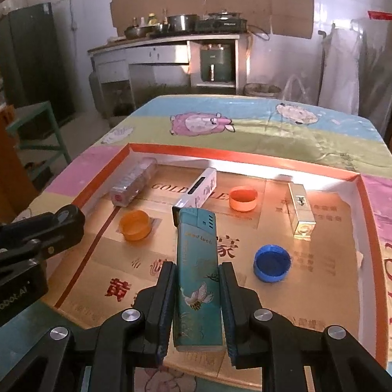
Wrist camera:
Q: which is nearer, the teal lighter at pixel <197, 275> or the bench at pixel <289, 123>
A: teal lighter
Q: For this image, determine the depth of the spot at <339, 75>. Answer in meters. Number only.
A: 1.003
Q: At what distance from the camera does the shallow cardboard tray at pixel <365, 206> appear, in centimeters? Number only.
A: 20.1
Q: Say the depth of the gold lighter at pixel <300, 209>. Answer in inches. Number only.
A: 8.3
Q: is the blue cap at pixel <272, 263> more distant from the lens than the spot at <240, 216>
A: No.
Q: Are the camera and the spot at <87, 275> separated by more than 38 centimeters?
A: No.
